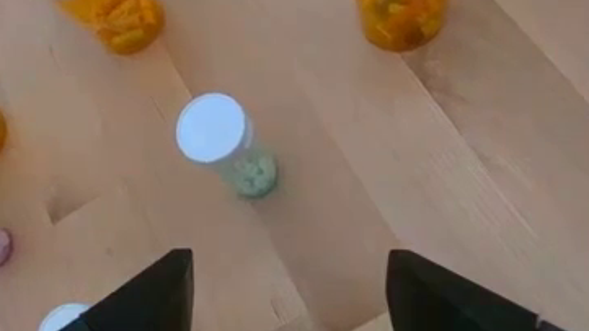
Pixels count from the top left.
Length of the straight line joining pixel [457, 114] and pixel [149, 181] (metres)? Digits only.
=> 0.145
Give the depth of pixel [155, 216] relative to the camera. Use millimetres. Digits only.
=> 248
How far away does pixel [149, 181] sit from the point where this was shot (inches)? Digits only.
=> 10.0
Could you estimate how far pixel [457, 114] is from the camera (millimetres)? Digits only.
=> 235
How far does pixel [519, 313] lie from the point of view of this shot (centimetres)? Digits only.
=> 7.8
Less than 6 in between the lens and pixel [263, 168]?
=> Nope
